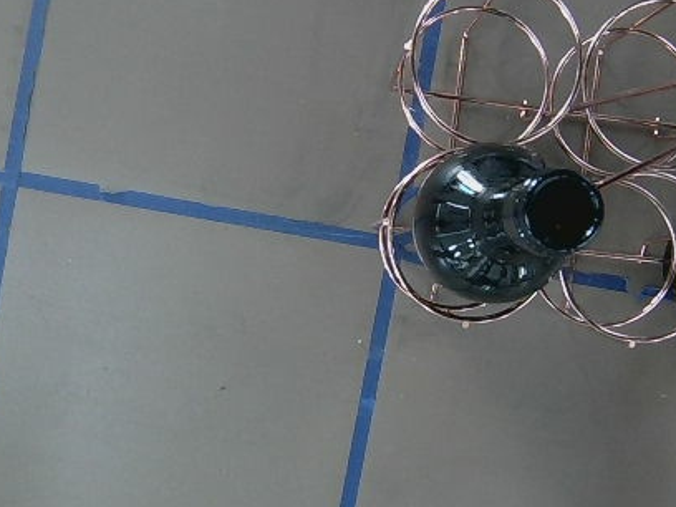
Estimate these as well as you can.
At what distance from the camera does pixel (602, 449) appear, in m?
0.49 m.
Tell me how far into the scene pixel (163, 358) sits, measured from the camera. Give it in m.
0.49 m.
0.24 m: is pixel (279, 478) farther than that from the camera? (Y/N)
Y.
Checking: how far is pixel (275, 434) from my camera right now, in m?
0.49 m.
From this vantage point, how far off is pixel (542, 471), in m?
0.49 m.
